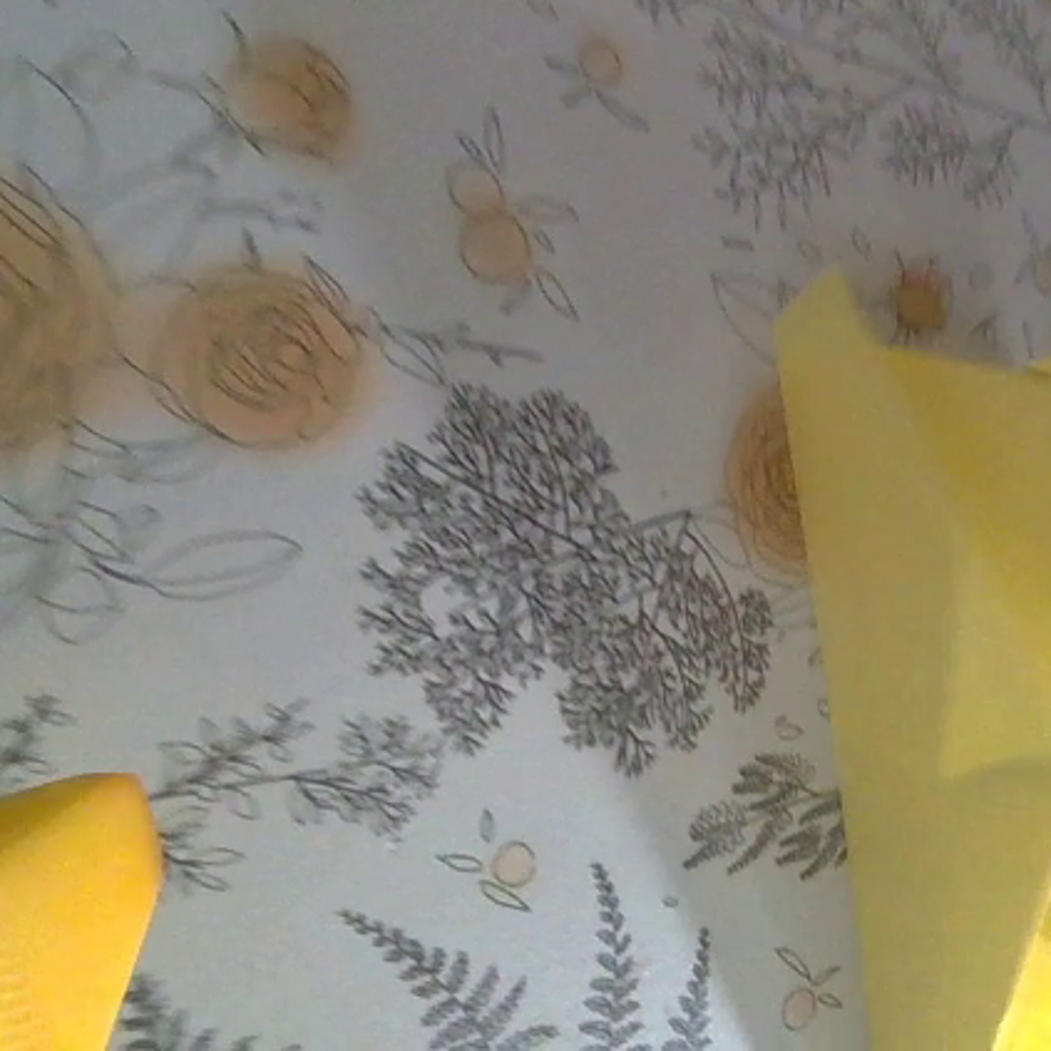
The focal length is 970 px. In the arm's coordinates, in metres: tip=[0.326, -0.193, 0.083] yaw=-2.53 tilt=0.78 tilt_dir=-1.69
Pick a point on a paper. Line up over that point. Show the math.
Paper: at (987, 505)
Where the gripper would land: (394, 719)
Error right in the image ≈ 0.095 m
Error up in the image ≈ 0.032 m
Image right, in the arm's axes = (cos(yaw), sin(yaw)) = (cos(-2.53), sin(-2.53)) = (-0.819, -0.574)
Image up, in the arm's axes = (-sin(yaw), cos(yaw)) = (0.574, -0.819)
Move = error right · image right + error up · image up = 0.095 · (-0.819, -0.574) + 0.032 · (0.574, -0.819) = (-0.059, -0.081) m
New position = tip + move = (0.326, -0.193) + (-0.059, -0.081) = (0.267, -0.274) m
Length of the move = √((-0.059)² + (-0.081)²) = 0.100 m
Lined up before the move (within 0.02 m)? 0.100 ≥ 0.02, so no
